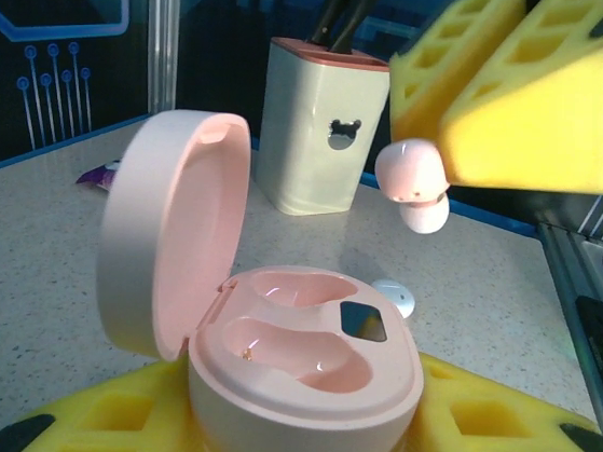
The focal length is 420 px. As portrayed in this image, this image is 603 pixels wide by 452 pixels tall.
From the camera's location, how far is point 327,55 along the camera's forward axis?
49.0 cm

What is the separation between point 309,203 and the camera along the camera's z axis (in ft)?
1.83

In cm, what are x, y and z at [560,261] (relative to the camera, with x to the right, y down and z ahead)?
(36.2, 5.0, 58.6)

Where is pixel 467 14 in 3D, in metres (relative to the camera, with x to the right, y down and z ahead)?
(0.048, -0.061, 0.121)

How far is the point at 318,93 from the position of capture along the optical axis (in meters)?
0.47

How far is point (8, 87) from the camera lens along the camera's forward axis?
544 mm

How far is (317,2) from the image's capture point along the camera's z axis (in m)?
0.67

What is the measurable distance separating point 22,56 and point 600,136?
0.67 m

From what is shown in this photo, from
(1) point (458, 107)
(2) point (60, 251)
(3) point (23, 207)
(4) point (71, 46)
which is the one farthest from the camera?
(4) point (71, 46)

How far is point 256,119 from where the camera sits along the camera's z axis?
0.80 m

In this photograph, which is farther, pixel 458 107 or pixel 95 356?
pixel 95 356

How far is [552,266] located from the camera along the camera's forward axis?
57.5cm

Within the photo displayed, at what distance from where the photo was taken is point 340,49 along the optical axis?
519 mm

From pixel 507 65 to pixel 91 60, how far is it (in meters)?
0.72

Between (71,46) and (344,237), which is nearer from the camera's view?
(344,237)

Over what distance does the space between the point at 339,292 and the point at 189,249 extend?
1.39 inches

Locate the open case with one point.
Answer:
[311,381]

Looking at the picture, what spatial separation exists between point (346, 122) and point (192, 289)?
0.46 metres
